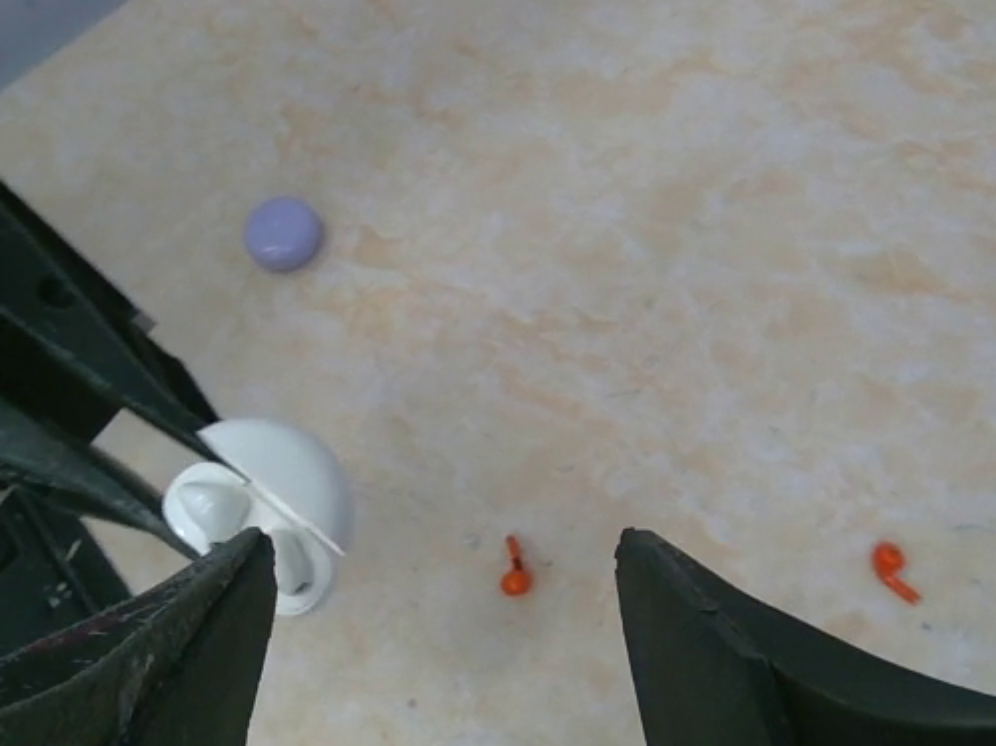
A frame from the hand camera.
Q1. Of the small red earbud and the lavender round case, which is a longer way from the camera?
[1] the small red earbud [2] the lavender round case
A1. 2

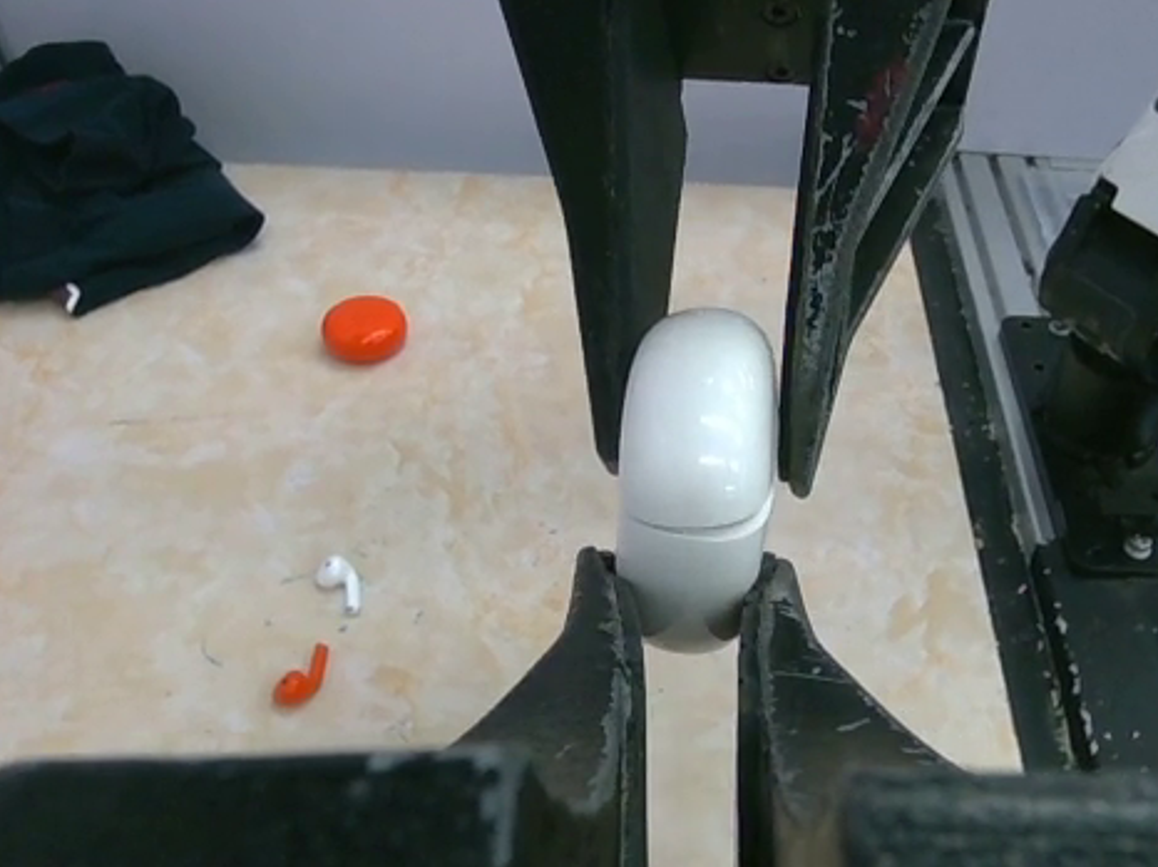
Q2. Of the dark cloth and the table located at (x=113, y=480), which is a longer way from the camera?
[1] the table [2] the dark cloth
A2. 2

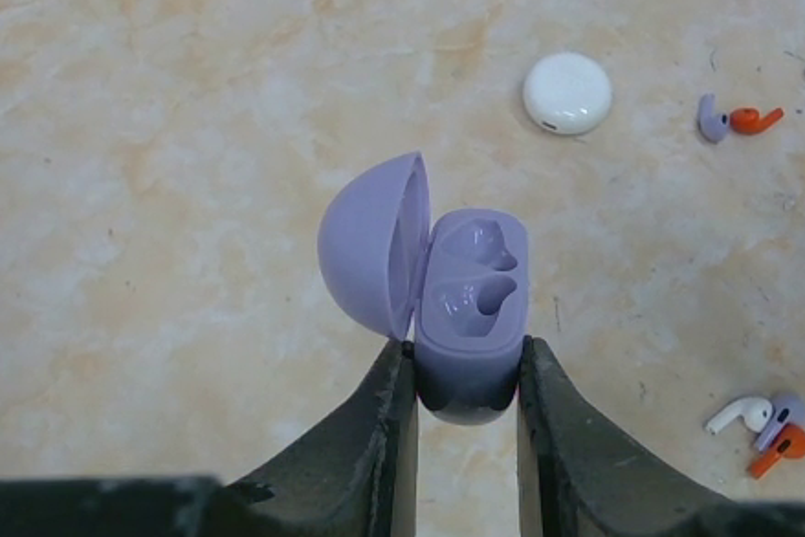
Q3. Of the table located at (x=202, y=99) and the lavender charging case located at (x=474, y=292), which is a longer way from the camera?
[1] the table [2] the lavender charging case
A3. 1

